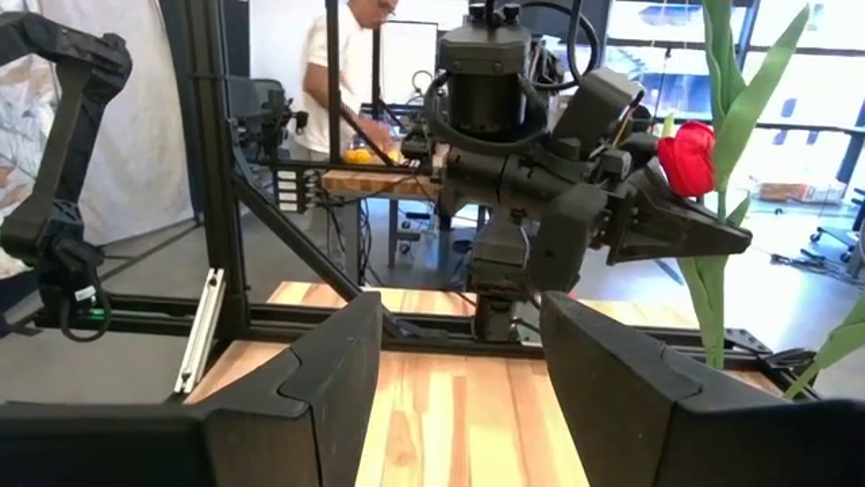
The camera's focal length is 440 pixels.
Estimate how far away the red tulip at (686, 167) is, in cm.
26.8
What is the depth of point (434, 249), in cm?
296.2
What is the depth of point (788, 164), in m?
4.159
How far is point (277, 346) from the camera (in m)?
0.597
